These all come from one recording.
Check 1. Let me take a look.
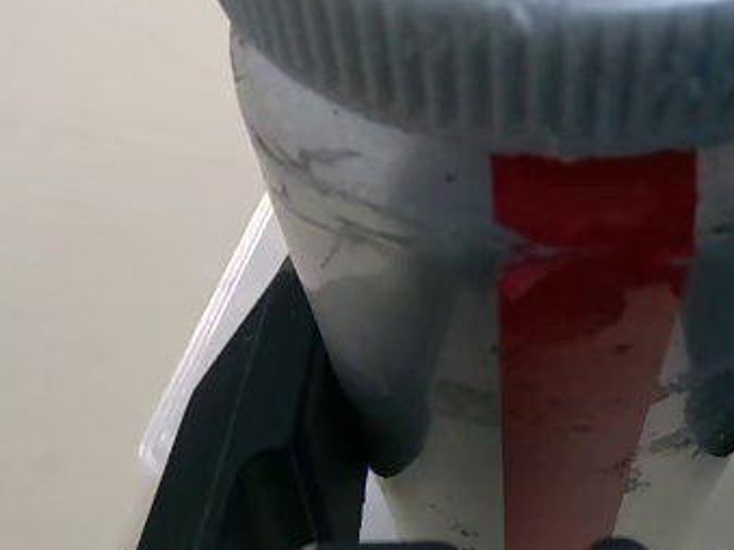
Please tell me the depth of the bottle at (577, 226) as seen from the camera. It's roughly 58 mm from the lens.
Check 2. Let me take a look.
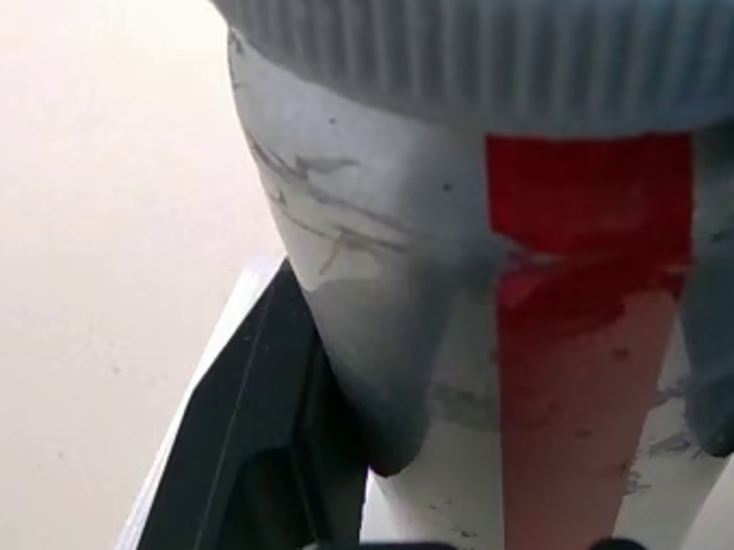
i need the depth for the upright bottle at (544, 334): I'd estimate 65 mm.
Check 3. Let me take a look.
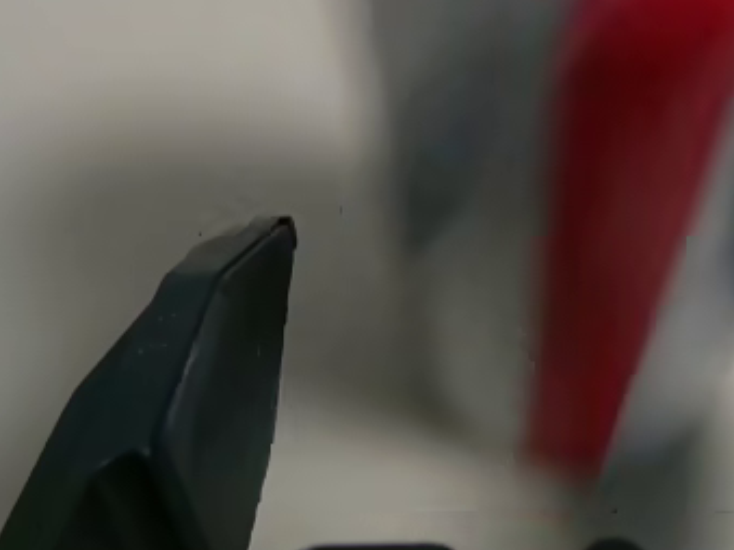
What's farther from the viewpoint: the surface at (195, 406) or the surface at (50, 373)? Probably the surface at (50, 373).
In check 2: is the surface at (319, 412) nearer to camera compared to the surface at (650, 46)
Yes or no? No.
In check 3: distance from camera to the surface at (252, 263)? I'd estimate 113 mm.
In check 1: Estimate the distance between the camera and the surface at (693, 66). Estimated at 46 mm.
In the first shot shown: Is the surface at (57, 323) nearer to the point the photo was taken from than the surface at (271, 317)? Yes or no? No.
